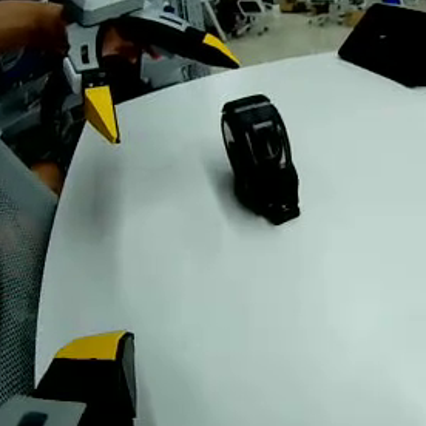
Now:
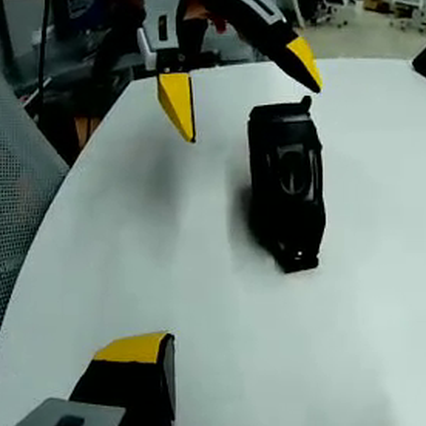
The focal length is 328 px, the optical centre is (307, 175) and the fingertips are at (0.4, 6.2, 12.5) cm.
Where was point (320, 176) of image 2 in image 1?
[288, 145]
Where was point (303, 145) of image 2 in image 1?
[271, 121]
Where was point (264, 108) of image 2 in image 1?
[234, 102]
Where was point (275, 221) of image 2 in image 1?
[260, 184]
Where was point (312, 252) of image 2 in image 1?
[294, 203]
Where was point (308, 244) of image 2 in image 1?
[290, 198]
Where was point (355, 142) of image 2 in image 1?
[300, 137]
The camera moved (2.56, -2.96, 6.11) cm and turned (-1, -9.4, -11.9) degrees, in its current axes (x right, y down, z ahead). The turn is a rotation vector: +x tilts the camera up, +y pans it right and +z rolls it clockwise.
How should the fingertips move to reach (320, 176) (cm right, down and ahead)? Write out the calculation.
Match in image 1: (288, 145)
Lens distortion: small
Without the rotation = (288, 145) rotated by (1, 9.4, 11.9) degrees = (349, 141)
Shift in y = 141 − 176 = -35 px
Pixels from centre = 141 − 175 = -34 px
Depth = (focal length × move down − pixels from centre × move ahead) ÷ shift = (328 × (-2.96) − (-34) × 6.11) ÷ (-35) = (-970.88 − (-207.74)) ÷ (-35) = -763.14 ÷ (-35) = 21.8 cm
Right of the camera = (x − centre x) × depth ÷ focal length = (320 − 307) × 21.8 ÷ 328 = 0.9 cm
Down from the camera = (y − centre y) × depth ÷ focal length = (176 − 175) × 21.8 ÷ 328 = 0.1 cm
Offset = (right, down, depth) − fingertips = (0.9, 0.1, 21.8) − (0.4, 6.2, 12.5) = (0.5, -6.1, 9.3) cm
If I closed now, would that point be between the fingertips? no
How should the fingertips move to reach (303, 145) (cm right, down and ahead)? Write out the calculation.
Match in image 1: (271, 121)
Lens distortion: small
Without the rotation = (271, 121) rotated by (1, 9.4, 11.9) degrees = (337, 115)
Shift in x = 337 − 303 = 34 px
Pixels from centre = 337 − 307 = 30 px
Depth = (focal length × move right − pixels from centre × move ahead) ÷ shift = (328 × 2.56 − 30 × 6.11) ÷ 34 = (839.68 − 183.3) ÷ 34 = 656.38 ÷ 34 = 19.3 cm
Right of the camera = (x − centre x) × depth ÷ focal length = (303 − 307) × 19.3 ÷ 328 = -0.2 cm
Down from the camera = (y − centre y) × depth ÷ focal length = (145 − 175) × 19.3 ÷ 328 = -1.8 cm
Offset = (right, down, depth) − fingertips = (-0.2, -1.8, 19.3) − (0.4, 6.2, 12.5) = (-0.6, -8.0, 6.8) cm
If I closed now, would that point be between the fingertips? no
